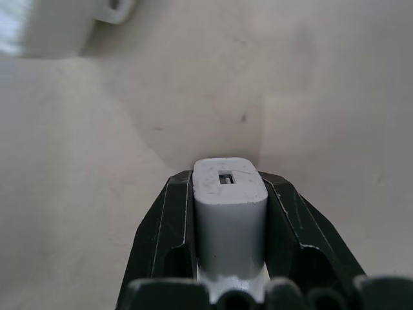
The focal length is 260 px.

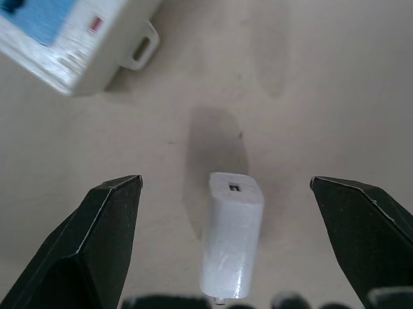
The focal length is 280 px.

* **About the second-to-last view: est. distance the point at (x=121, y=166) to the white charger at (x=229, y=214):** 60 millimeters
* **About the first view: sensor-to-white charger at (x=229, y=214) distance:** 72 millimeters
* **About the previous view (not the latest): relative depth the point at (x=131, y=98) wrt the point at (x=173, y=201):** 30 millimeters
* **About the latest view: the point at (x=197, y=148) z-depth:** 150 millimeters
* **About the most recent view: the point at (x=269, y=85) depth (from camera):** 143 millimeters
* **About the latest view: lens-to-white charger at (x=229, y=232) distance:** 125 millimeters
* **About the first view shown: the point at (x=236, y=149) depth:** 108 millimeters
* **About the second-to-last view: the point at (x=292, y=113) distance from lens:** 103 millimeters
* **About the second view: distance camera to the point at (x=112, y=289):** 72 millimeters
